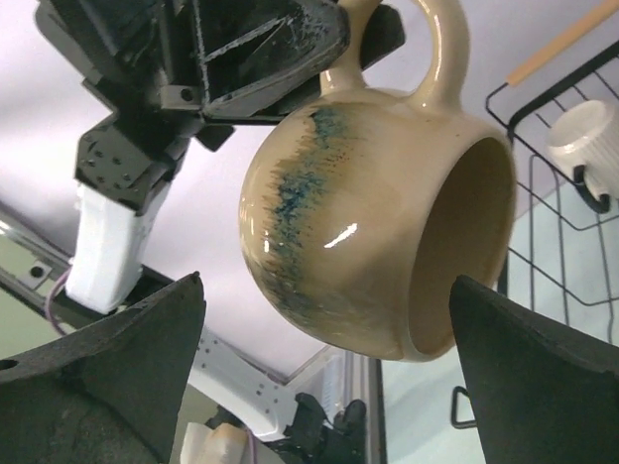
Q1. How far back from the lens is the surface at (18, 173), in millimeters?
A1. Close to 803 mm.

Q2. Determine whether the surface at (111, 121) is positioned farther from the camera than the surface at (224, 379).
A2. No

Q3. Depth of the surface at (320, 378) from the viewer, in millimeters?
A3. 885 mm.

